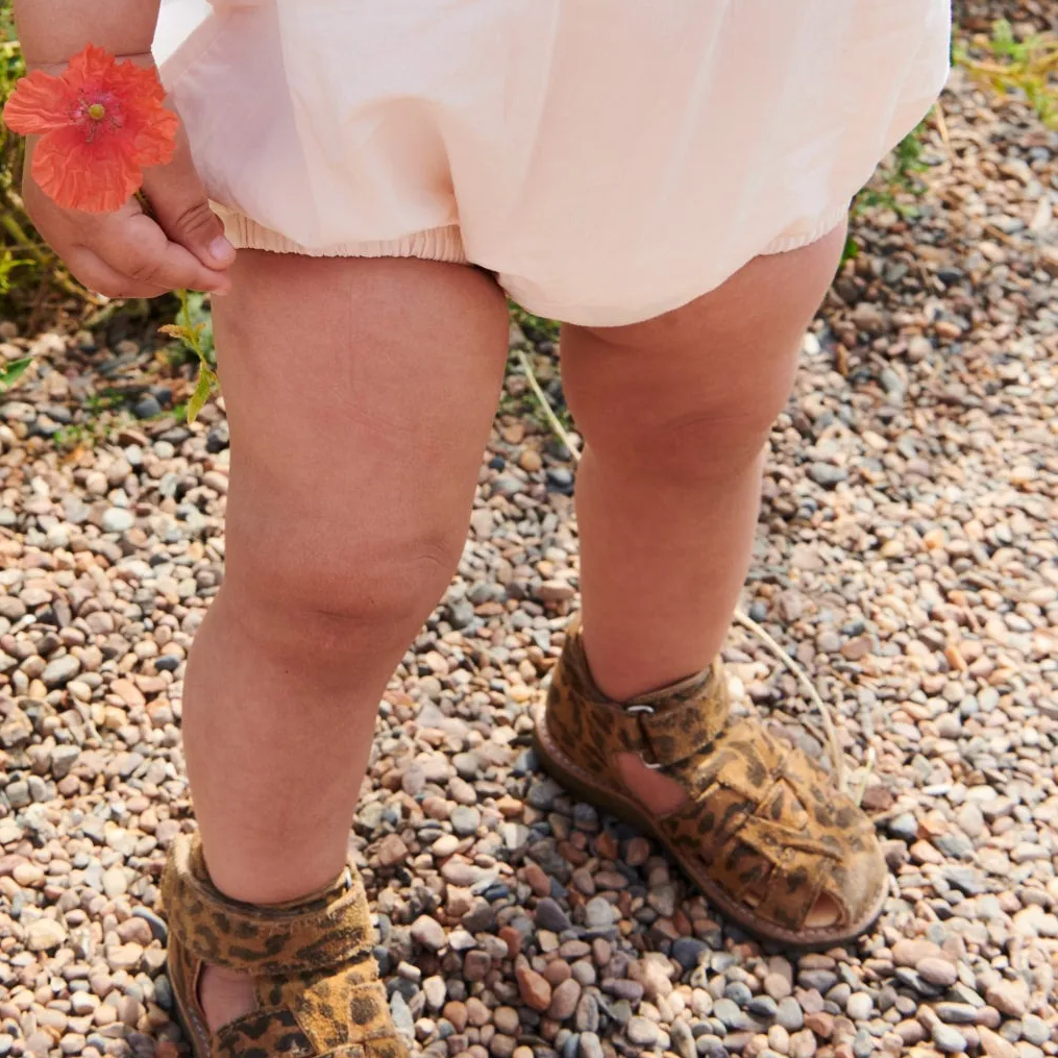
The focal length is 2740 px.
depth excess of point (788, 565) over the sandal sole near (683, 862) - 14.2 cm
camera depth of point (795, 590) - 97.2 cm
distance the sandal sole near (683, 862) to point (795, 590) - 15.6 cm
depth at point (90, 832) - 85.2 cm
